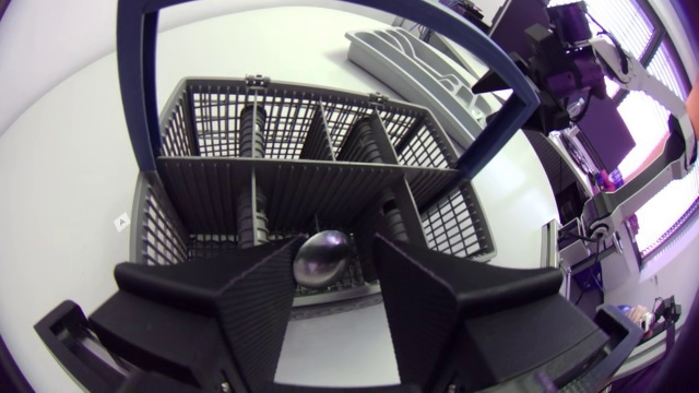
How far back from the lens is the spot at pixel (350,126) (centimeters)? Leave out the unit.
22.1
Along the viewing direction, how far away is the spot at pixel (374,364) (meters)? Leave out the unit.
0.182
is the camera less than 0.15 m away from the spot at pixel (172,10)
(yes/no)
No
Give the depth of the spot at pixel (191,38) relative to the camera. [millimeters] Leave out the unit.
363
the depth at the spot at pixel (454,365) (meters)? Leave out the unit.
0.038
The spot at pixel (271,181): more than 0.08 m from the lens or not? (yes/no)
Yes
